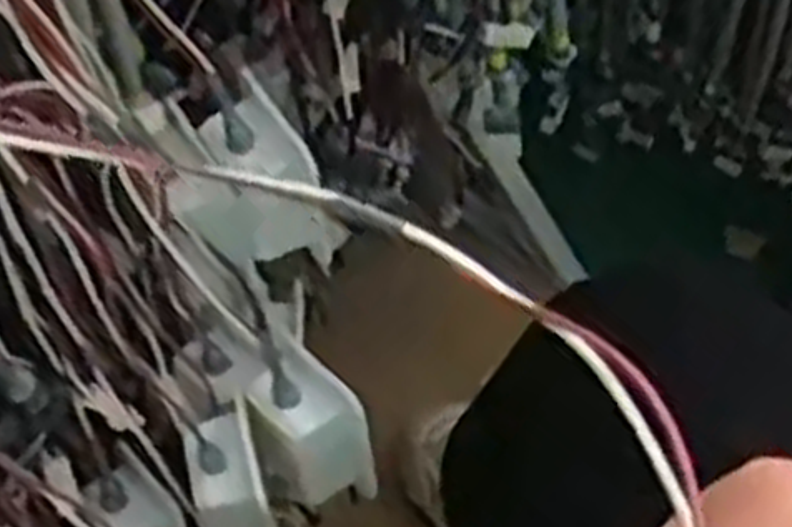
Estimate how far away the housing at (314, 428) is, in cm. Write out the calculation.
Edge pixels: (281, 337), (317, 506)
Real size ~ 7.7 cm
Apparent size = sqrt((317 - 281)**2 + (506 - 337)**2) = 173 px
Focal length ~ 1270 px
Distance from the camera = focal length * real size / apparent size = 1270 * 7.7 / 173 = 56.5 cm
